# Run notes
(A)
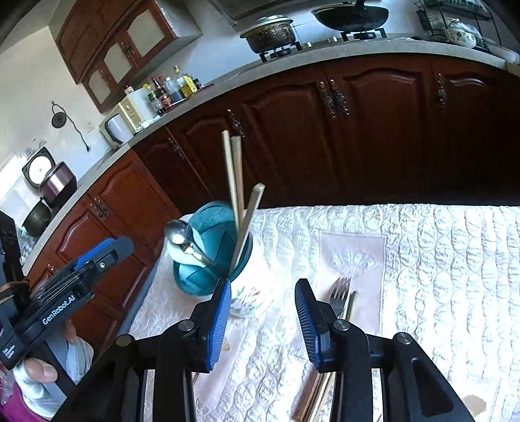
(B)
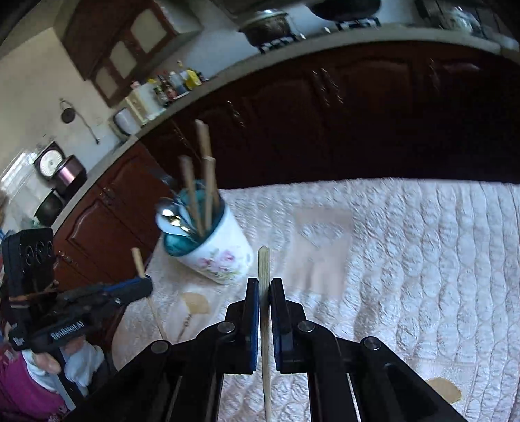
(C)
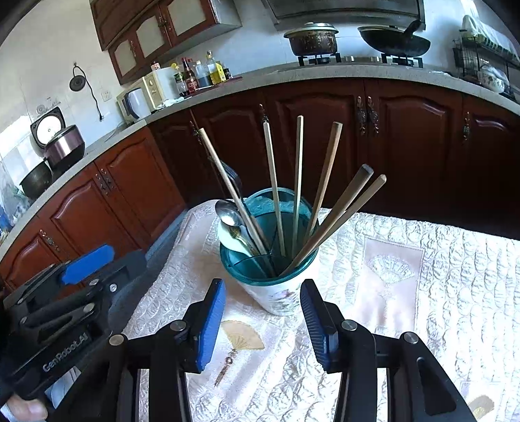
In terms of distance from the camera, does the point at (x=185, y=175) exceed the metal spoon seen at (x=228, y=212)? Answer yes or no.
yes
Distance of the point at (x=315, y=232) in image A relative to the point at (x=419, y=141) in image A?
0.684m
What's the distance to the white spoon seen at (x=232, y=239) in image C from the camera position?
0.260m
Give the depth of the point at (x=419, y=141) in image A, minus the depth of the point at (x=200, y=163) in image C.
-0.557m
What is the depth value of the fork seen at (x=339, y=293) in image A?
0.259m
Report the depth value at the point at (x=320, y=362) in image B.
0.055m
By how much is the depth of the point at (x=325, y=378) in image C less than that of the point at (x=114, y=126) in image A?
0.917m
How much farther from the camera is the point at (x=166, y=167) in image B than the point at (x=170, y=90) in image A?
0.231m
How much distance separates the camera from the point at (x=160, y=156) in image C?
1.244m
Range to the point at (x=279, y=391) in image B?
0.182m
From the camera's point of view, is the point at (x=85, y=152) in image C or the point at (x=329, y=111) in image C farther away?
the point at (x=85, y=152) in image C
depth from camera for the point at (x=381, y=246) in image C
0.286m
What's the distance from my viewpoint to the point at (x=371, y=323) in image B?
0.200m
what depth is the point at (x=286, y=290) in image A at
0.304m
